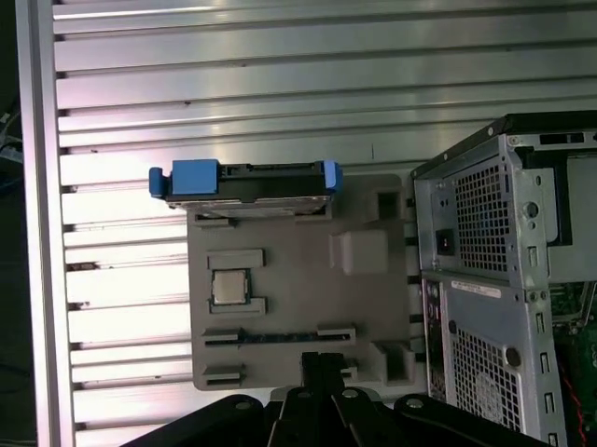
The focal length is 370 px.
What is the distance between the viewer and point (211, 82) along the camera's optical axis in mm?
385

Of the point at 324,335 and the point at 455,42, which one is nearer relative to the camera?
the point at 324,335

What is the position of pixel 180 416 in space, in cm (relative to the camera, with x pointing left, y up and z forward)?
(11.7, -19.0, 36.9)

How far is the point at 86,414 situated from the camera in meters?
0.367

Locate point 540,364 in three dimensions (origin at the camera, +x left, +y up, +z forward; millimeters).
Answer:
(-137, -77, 205)

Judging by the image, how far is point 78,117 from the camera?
14.97 inches

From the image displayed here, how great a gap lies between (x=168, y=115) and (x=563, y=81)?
1.387 feet

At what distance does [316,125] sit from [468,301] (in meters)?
0.223

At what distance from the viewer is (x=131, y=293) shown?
1.225ft

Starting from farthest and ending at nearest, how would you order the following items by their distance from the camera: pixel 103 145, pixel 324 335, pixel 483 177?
1. pixel 103 145
2. pixel 324 335
3. pixel 483 177

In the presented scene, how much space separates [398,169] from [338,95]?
3.96 inches

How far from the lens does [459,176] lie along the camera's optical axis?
0.308 m

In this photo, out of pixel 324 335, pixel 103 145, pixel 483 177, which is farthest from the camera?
pixel 103 145

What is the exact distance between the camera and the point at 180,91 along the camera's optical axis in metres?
0.384

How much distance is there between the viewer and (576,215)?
224 millimetres

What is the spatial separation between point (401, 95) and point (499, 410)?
0.984ft

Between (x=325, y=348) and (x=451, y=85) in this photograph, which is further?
(x=451, y=85)

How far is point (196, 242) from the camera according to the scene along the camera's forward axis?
14.49 inches

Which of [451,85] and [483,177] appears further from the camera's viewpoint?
[451,85]

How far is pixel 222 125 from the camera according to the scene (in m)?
0.383

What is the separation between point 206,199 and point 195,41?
0.248 metres

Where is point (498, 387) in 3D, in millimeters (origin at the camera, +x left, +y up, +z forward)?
(-134, -106, 243)

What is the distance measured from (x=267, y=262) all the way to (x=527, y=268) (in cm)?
22.7
